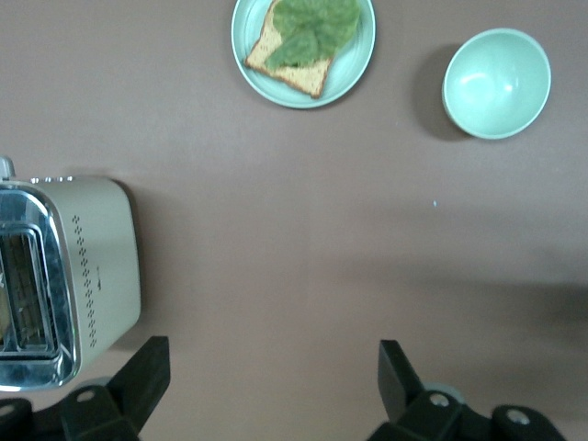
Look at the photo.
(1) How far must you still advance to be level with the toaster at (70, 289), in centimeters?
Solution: It's 24.0 centimeters.
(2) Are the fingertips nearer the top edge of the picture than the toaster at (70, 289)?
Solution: No.
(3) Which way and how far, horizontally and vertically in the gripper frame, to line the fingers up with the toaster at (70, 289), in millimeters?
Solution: It's 251 millimeters to the left and 34 millimeters down in the gripper's frame.
